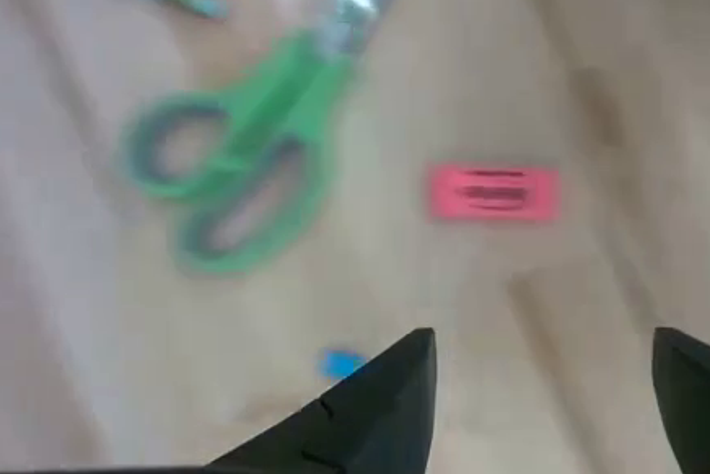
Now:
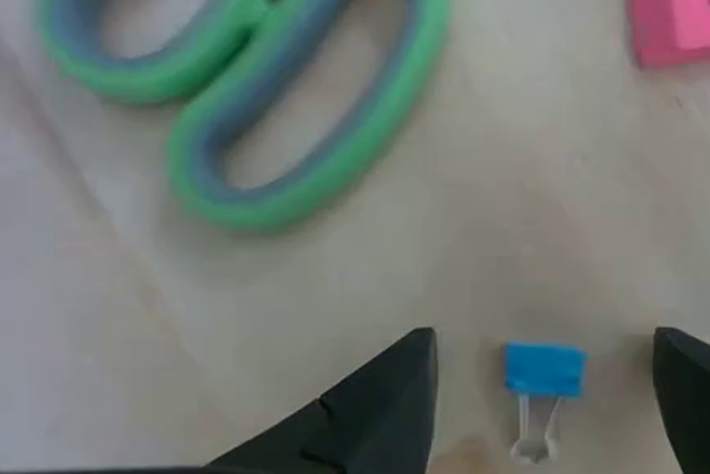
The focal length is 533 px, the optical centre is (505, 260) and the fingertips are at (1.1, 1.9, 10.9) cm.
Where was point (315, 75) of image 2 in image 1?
[258, 193]
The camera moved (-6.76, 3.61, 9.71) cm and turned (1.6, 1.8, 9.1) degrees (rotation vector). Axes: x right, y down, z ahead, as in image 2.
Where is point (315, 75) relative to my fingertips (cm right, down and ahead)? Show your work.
Same point in image 1: (258, 193)
Lens distortion: small
Without the rotation = (258, 193) rotated by (-1.6, -1.8, -9.1) degrees = (232, 249)
Disparity in y = 249 − 75 = 174 px
Pixels from centre = 249 − 260 = -11 px
Depth = (focal length × move down − pixels from centre × move ahead) ÷ disparity = (533 × 3.61 − (-11) × 9.71) ÷ 174 = (1924.13 − (-106.81)) ÷ 174 = 2030.94 ÷ 174 = 11.7 cm
Right of the camera = (x − centre x) × depth ÷ focal length = (315 − 505) × 11.7 ÷ 533 = -4.2 cm
Down from the camera = (y − centre y) × depth ÷ focal length = (75 − 260) × 11.7 ÷ 533 = -4.1 cm
Offset = (right, down, depth) − fingertips = (-4.2, -4.1, 11.7) − (1.1, 1.9, 10.9) = (-5.3, -6.0, 0.8) cm
Between the fingers? no
